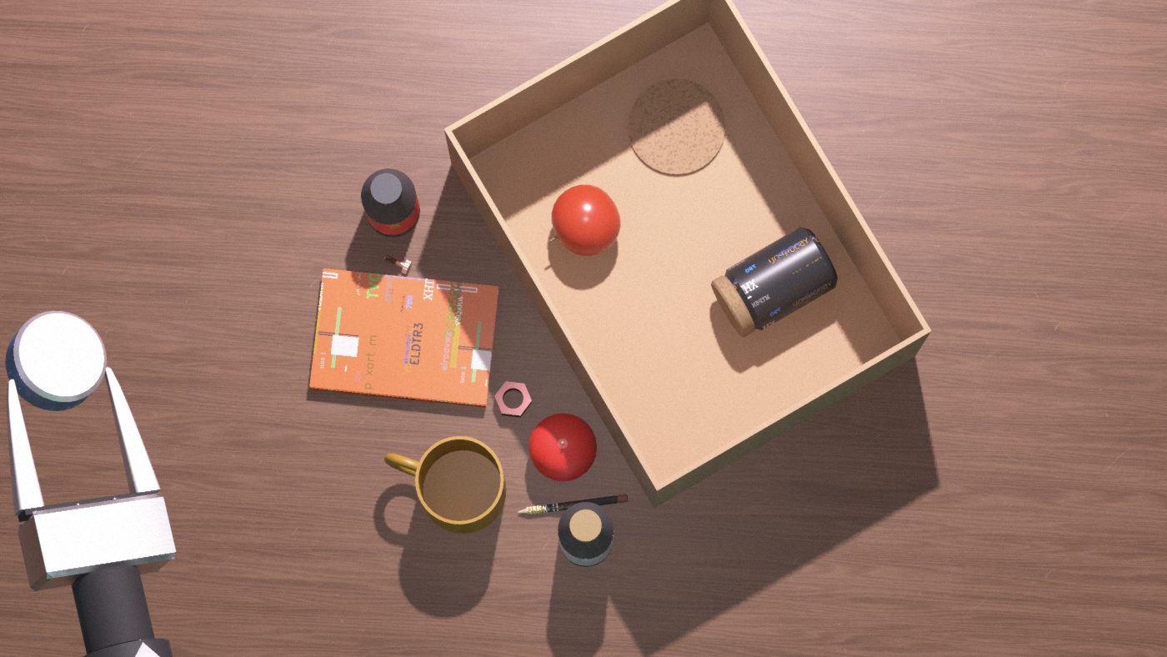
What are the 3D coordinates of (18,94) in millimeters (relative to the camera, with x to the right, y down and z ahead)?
(-566, -234, 3514)

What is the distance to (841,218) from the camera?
3.406 metres

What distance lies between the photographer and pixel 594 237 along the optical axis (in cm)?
342.5

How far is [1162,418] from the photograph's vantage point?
136.30 inches

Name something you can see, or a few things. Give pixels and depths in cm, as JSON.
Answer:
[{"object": "can", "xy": [56, 360], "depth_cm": 308.9}, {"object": "pen", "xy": [568, 504], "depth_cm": 344.3}]

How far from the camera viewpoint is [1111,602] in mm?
3435

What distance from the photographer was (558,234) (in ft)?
11.296

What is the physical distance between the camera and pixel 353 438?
11.356 ft

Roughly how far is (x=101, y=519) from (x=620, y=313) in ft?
2.135

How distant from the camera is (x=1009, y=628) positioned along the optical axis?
11.259ft

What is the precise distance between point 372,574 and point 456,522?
0.138 meters

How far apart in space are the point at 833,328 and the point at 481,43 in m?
0.454

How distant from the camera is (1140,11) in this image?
352.3 centimetres

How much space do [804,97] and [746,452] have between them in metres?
0.367

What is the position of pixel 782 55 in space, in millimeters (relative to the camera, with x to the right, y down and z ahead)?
(199, -274, 3517)
